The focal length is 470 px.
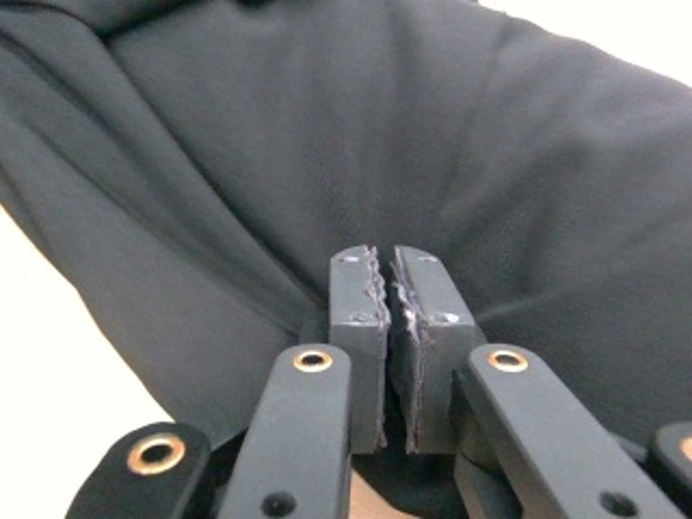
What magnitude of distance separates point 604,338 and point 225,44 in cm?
13.1

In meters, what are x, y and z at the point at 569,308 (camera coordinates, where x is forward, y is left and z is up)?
(0.105, -0.050, -0.011)

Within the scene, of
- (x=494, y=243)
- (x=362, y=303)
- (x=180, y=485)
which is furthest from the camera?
(x=494, y=243)

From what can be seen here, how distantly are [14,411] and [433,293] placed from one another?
0.120 m

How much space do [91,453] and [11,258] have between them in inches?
2.86

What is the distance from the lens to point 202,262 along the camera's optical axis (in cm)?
12.9

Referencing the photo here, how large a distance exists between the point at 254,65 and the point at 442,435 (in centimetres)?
11.3

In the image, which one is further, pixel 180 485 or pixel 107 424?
pixel 107 424

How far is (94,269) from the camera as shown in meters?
0.123

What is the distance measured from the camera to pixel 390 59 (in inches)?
5.25

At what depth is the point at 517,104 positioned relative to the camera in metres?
0.125

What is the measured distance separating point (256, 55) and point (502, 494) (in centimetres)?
13.0

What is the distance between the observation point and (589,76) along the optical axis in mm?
130

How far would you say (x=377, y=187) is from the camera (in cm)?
12.8

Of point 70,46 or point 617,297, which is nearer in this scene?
point 617,297

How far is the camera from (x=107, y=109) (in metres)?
0.138

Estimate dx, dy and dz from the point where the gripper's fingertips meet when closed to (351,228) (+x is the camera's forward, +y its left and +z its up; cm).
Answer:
(1.5, 0.7, 1.7)

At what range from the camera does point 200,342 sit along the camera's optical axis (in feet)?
0.372

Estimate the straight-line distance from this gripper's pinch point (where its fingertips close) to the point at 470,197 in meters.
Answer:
0.036

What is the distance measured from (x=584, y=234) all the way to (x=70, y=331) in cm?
13.6

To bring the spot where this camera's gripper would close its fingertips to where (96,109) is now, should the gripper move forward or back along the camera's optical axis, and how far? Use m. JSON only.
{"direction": "forward", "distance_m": 0.028}

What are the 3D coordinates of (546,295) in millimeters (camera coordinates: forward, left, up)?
(108, -46, -8)

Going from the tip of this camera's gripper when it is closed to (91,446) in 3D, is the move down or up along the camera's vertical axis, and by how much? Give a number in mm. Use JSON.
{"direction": "down", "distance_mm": 41}

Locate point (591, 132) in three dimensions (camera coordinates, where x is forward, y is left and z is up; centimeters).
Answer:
(11.6, -6.1, 3.1)

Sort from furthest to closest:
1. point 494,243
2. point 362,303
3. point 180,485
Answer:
point 494,243
point 362,303
point 180,485

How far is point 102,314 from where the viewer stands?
118 mm

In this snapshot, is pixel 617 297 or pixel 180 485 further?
pixel 617 297
